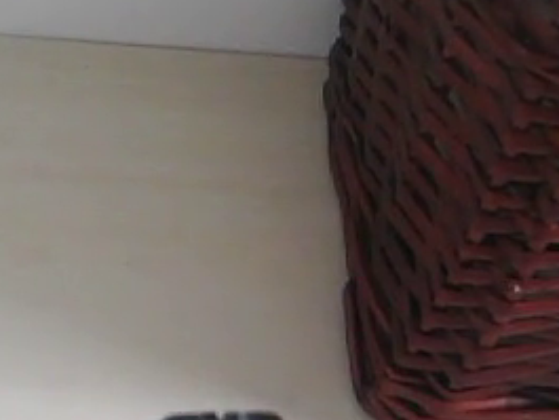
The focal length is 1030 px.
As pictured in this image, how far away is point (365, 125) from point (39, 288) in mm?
163

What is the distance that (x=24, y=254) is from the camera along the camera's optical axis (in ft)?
1.538

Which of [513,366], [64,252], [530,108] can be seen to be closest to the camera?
[530,108]

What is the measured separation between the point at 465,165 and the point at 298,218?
178 mm

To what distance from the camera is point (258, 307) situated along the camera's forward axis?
469 millimetres

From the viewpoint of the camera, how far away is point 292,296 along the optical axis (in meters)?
0.475

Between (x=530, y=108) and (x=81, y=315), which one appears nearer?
(x=530, y=108)

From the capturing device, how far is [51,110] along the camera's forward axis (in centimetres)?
53.0

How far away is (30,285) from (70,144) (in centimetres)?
8.9

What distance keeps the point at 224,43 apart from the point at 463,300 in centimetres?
26.7

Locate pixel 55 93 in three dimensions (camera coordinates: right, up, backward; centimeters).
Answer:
(-11.7, 6.1, -53.8)

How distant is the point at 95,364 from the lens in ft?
1.434

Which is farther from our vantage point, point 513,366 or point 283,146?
point 283,146

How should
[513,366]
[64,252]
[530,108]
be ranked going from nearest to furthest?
1. [530,108]
2. [513,366]
3. [64,252]

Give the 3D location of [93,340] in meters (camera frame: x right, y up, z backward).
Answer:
(-0.080, -0.057, -0.445)

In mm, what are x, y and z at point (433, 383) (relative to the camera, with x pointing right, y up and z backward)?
(58, -66, -402)

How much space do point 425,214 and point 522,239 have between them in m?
0.055

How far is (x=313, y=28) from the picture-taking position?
569mm

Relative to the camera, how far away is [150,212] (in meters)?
0.496

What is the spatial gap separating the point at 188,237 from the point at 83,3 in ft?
0.492

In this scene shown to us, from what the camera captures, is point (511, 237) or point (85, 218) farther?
point (85, 218)

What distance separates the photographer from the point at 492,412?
40.7 centimetres

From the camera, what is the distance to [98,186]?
501 mm
